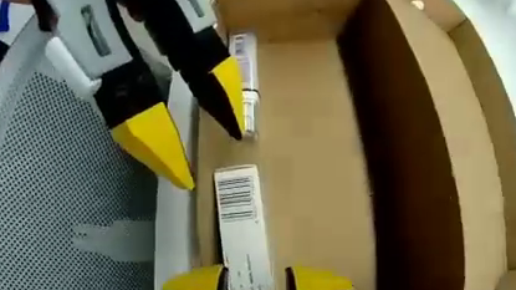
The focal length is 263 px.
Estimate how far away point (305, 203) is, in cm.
21.6
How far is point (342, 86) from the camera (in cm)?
25.0
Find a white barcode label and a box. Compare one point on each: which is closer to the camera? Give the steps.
White barcode label: pixel (244, 251), depth ≈ 15.0 cm
Box: pixel (352, 145), depth ≈ 22.8 cm
Compare the depths: 15.0 < 22.8
Answer: white barcode label
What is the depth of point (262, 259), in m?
0.148
